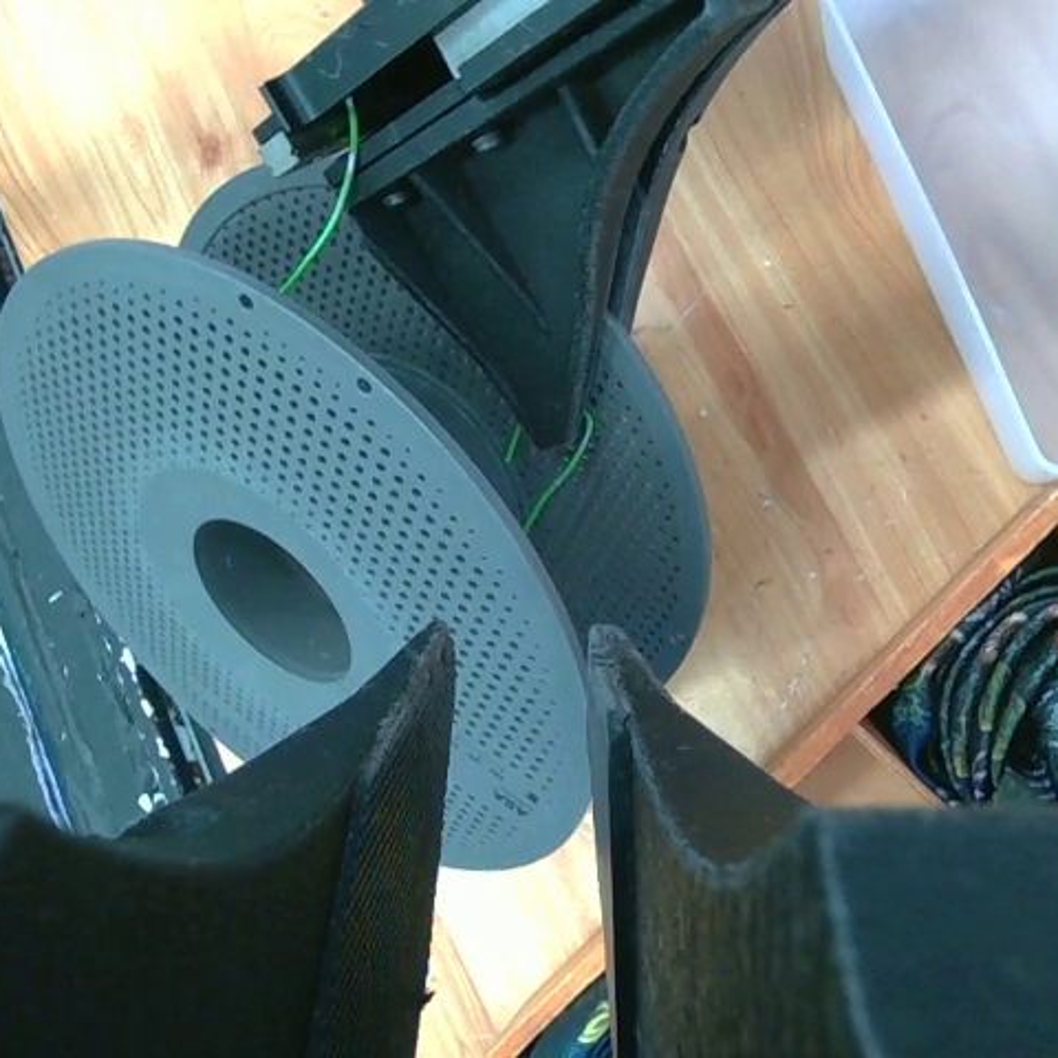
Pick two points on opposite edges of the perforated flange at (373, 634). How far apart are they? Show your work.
True span ≈ 18.1 cm
Edges: (38, 266), (561, 840)
Apparent span = √((561 − 38)² + (840 − 266)²) = 777 px
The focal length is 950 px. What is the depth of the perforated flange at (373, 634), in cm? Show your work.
Distance from the camera = focal length × true span / apparent span = 950 × 18.1 / 777 = 22.1 cm
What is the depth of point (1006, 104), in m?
0.31
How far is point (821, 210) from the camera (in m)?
0.33
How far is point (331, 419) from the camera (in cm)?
19.4
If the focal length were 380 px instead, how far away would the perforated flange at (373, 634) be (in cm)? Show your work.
Distance from the camera = focal length × true span / apparent span = 380 × 18.1 / 777 = 8.9 cm
